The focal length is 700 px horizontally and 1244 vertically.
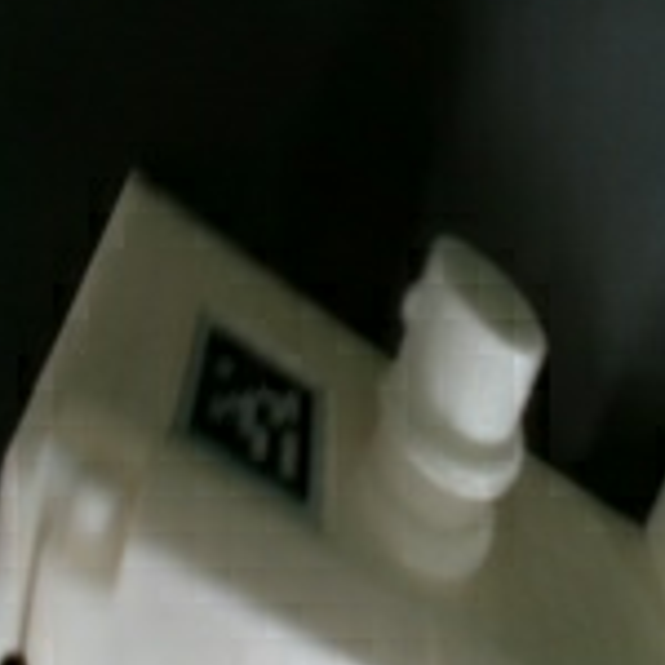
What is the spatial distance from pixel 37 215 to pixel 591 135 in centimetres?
10.9

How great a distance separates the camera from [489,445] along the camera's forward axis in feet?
0.353

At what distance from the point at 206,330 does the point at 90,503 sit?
0.033 metres

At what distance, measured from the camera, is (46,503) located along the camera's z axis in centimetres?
9.1

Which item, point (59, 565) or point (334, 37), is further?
point (334, 37)

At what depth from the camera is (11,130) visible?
135 mm

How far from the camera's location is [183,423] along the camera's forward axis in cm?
10.5

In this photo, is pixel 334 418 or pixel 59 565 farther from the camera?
pixel 334 418

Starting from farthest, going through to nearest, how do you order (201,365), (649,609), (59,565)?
1. (649,609)
2. (201,365)
3. (59,565)

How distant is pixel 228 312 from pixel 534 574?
6.2cm

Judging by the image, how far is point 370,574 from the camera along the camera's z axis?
0.345ft

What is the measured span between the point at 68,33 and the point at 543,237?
9.4cm

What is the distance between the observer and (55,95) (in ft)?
0.438

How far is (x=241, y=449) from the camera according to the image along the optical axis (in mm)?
108

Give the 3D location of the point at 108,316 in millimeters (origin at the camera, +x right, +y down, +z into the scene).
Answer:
(-35, -1, 111)

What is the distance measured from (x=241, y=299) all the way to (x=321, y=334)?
0.017 m

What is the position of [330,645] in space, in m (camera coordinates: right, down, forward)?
(0.000, 0.024, 0.096)

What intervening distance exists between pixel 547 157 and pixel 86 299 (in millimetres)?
86

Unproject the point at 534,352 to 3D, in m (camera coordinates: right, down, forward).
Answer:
(0.031, 0.002, 0.107)

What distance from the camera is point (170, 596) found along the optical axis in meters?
0.092

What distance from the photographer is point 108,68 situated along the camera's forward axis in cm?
13.2

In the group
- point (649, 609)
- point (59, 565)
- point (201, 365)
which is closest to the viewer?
point (59, 565)
